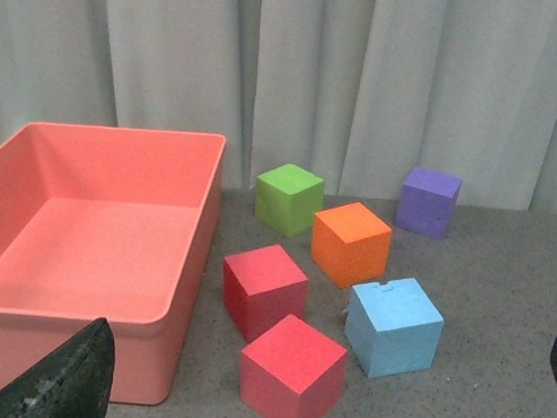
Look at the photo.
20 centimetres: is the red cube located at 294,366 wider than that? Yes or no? no
